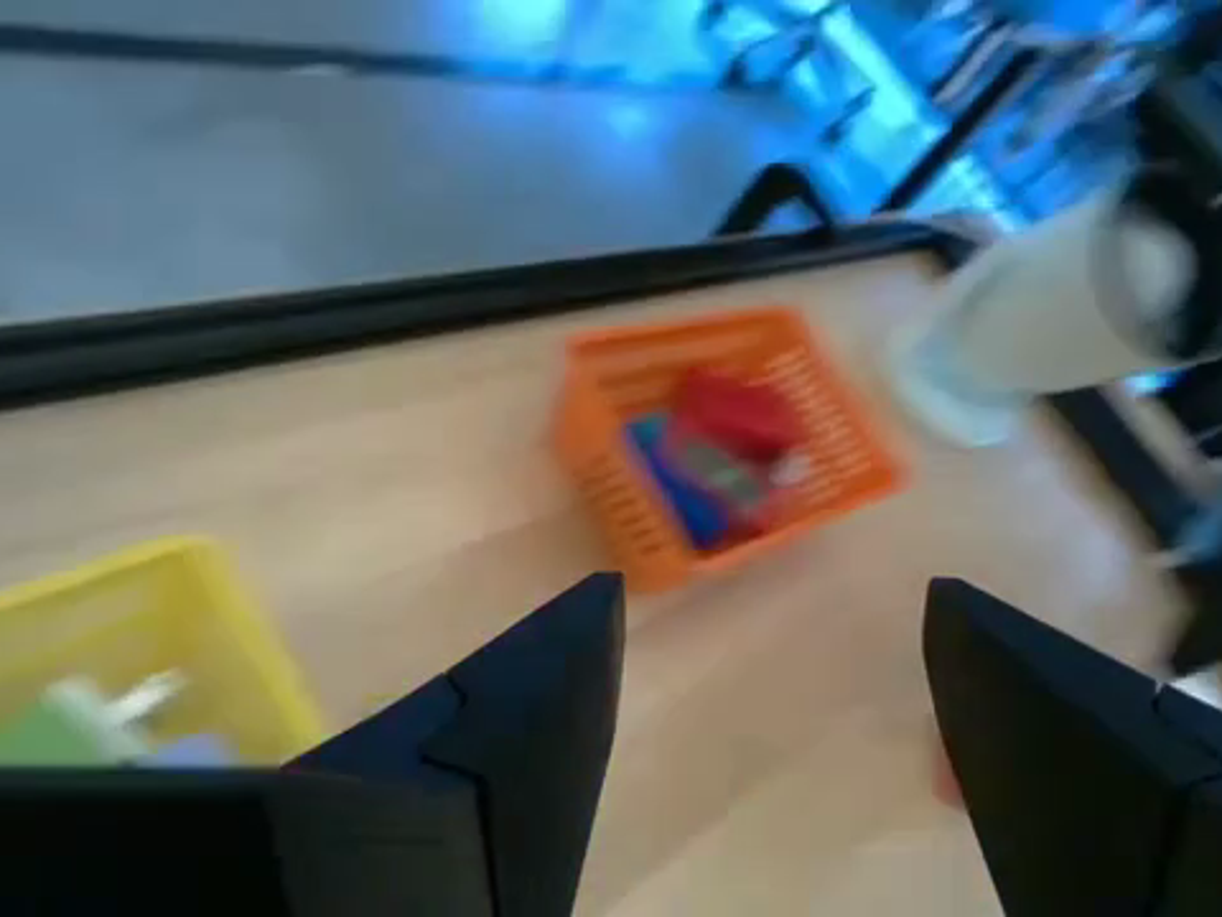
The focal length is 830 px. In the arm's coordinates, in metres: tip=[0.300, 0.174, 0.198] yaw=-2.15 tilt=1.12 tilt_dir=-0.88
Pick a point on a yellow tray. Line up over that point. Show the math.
Yellow tray: pixel (146, 612)
Spot straight below the gripper: (370, 903)
Offset right in the image ≈ -0.085 m
Offset up in the image ≈ 0.055 m
Image right, in the arm's axes = (cos(yaw), sin(yaw)) = (cos(-2.15), sin(-2.15)) = (-0.547, -0.837)
Image up, in the arm's axes = (-sin(yaw), cos(yaw)) = (0.837, -0.547)
Move = offset right × image right + offset up × image up = -0.085 × (-0.547, -0.837) + 0.055 × (0.837, -0.547) = (0.093, 0.041) m
Goal = tip + move = (0.300, 0.174) + (0.093, 0.041) = (0.393, 0.215) m
Length of the move = √(0.093² + 0.041²) = 0.102 m
Already lined up (within 0.02 m)? 0.102 ≥ 0.02, so no
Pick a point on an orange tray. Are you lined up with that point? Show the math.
Orange tray: pixel (627, 360)
Spot straight below the gripper: (370, 903)
Offset right in the image ≈ 0.049 m
Offset up in the image ≈ 0.222 m
Image right, in the arm's axes = (cos(yaw), sin(yaw)) = (cos(-2.15), sin(-2.15)) = (-0.547, -0.837)
Image up, in the arm's axes = (-sin(yaw), cos(yaw)) = (0.837, -0.547)
Move = offset right × image right + offset up × image up = 0.049 × (-0.547, -0.837) + 0.222 × (0.837, -0.547) = (0.159, -0.162) m
Goal = tip + move = (0.300, 0.174) + (0.159, -0.162) = (0.459, 0.012) m
Length of the move = √(0.159² + (-0.162)²) = 0.227 m
Lined up (within 0.02 m)? 0.227 ≥ 0.02, so no
